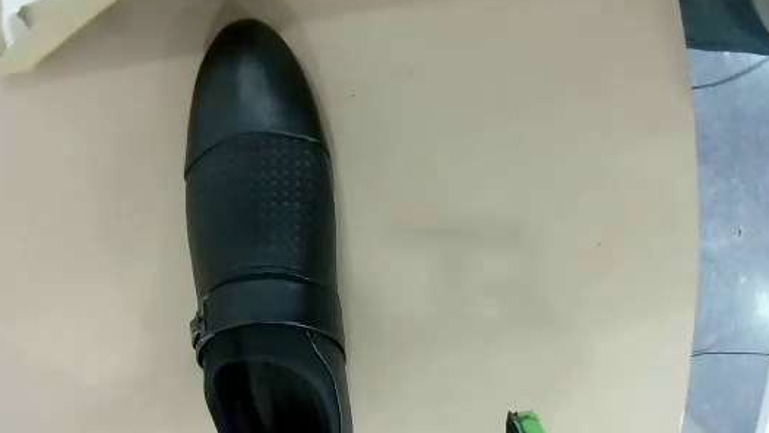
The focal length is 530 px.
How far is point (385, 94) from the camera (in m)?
0.30
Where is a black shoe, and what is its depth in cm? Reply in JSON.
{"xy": [268, 332], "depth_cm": 23.2}
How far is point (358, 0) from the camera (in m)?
0.28
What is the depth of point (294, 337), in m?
0.23
